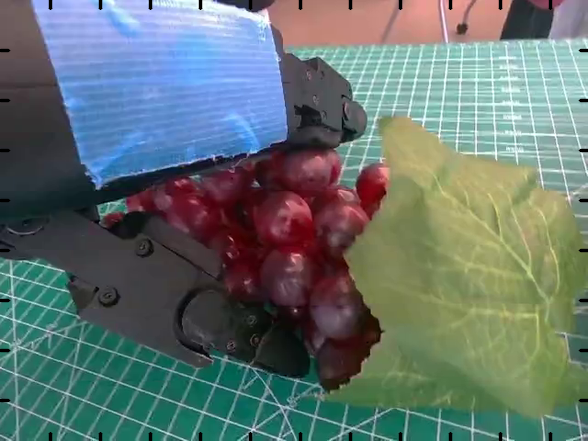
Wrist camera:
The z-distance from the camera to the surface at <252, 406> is 4.9 inches.
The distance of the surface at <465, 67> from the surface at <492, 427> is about 9.5 inches.
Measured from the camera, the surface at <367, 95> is 9.9 inches away.
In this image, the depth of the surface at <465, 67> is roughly 10.3 inches.
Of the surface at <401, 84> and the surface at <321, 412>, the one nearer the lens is the surface at <321, 412>.
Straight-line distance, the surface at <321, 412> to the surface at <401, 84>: 8.7 inches.
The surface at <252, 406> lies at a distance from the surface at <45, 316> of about 4.4 inches.
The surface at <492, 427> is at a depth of 4.3 inches.
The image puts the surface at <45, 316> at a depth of 6.6 inches.
